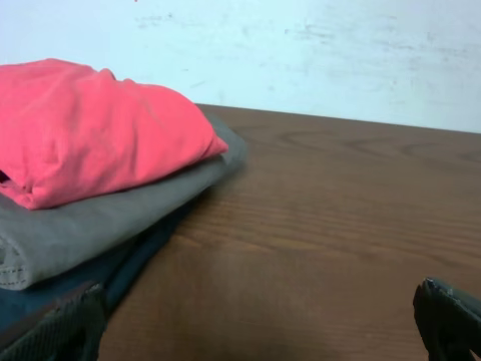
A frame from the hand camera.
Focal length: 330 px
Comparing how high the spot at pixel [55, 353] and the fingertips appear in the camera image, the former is lower.
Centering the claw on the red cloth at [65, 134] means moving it 12.4 cm to the left and 0.9 cm up.
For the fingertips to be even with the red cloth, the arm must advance 12.4 cm.
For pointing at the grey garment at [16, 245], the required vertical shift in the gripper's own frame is down.
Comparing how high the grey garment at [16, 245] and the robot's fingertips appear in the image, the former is higher.
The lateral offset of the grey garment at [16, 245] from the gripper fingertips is 12.6 cm to the left.
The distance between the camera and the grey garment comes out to 16.6 cm.
